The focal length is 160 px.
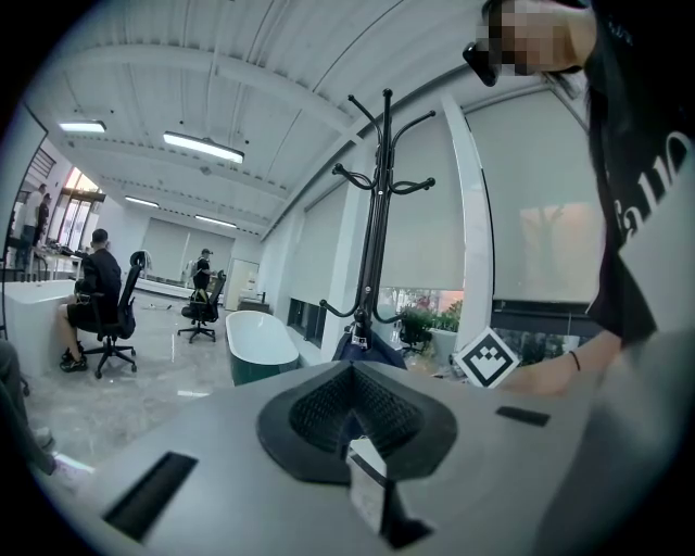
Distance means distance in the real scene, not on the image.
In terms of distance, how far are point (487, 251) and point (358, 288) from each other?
1.803ft

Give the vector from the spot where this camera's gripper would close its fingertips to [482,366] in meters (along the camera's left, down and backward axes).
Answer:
(-0.168, 0.063, -0.055)

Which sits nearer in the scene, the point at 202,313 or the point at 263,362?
the point at 263,362

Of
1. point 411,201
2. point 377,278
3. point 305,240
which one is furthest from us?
point 305,240

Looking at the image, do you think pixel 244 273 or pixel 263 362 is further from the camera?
pixel 244 273

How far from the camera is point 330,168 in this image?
1989 mm

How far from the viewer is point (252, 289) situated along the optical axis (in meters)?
3.637

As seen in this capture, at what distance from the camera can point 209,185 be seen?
256.4cm

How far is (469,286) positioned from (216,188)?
444.8 cm

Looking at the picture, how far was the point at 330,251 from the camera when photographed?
1870mm

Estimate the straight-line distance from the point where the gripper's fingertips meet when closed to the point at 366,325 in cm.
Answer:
25.5

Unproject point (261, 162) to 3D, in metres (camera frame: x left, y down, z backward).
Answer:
(1.415, -1.871, -2.131)

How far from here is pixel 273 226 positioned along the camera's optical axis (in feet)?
12.627

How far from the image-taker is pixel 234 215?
361.1 centimetres

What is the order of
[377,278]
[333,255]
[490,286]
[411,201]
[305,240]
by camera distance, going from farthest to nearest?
[305,240], [333,255], [411,201], [490,286], [377,278]

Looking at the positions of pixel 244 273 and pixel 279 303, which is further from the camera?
pixel 244 273

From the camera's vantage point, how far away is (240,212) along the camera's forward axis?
3696 mm

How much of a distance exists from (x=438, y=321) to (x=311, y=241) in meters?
1.991

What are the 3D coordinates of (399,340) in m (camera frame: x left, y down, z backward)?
(-0.394, 0.492, -1.222)

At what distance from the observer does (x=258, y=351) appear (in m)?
1.257

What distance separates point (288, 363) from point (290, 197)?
2787mm

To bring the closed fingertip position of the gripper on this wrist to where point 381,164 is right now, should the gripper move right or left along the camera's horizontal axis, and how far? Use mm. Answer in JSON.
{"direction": "right", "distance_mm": 83}

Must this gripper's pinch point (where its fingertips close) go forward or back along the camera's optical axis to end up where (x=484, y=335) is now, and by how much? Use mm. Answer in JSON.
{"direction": "forward", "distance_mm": 74}

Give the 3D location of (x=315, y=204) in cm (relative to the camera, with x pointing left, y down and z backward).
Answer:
(56.5, -123.8, -258.7)

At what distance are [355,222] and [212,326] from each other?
350.6 cm

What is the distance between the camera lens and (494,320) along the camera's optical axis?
65.1 centimetres

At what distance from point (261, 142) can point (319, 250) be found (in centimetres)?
178.0
